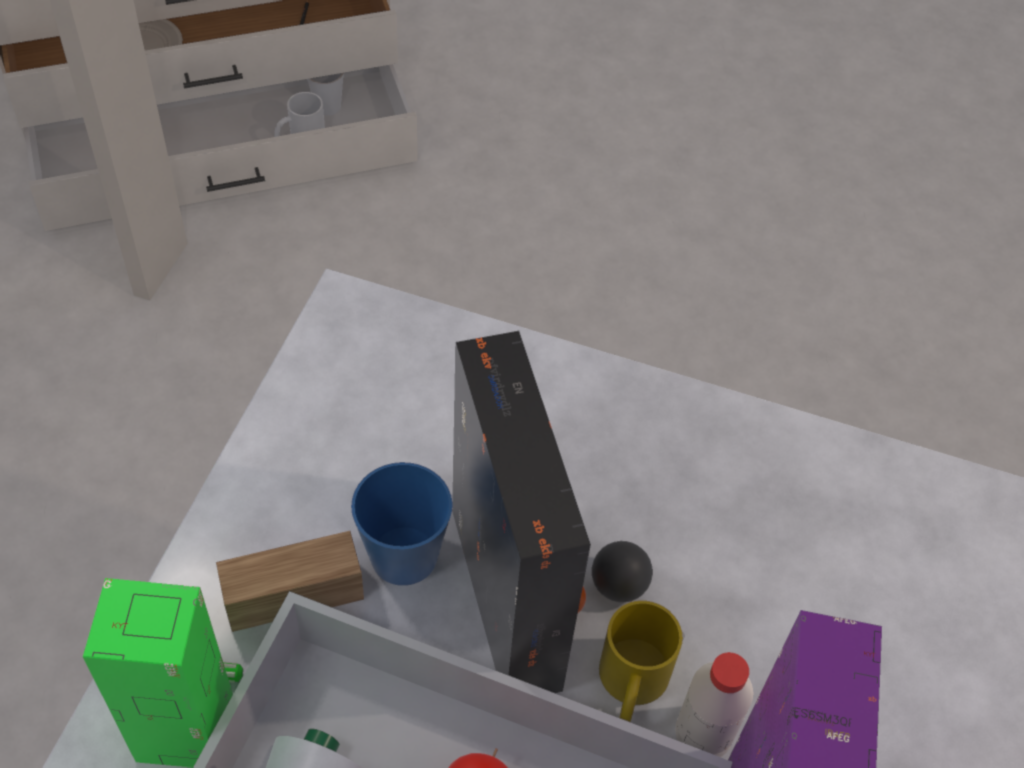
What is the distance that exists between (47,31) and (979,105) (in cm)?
188.1

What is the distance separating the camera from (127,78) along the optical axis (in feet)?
7.03

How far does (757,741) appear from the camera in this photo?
997 mm

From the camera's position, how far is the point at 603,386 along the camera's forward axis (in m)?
1.41

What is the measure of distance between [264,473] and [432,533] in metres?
0.18

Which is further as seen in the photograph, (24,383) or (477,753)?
(24,383)

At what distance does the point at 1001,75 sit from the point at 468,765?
2346mm

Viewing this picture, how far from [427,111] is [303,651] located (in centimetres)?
175.9

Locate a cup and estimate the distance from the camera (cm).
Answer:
[402, 520], 128.9 cm

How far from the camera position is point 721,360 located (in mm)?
2443

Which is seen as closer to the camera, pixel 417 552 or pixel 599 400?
pixel 417 552

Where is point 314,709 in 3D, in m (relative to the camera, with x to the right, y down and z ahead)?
(-0.173, 0.285, 1.188)

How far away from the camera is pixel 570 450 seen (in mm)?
1362

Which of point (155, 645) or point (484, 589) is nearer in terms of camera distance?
point (155, 645)

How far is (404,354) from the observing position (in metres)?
1.42

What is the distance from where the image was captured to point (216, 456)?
2276 mm

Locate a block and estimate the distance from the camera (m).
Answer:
(288, 572), 1.208 m

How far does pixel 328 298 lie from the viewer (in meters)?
1.46

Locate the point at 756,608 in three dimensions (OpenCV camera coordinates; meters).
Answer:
(0.229, 0.210, 1.268)
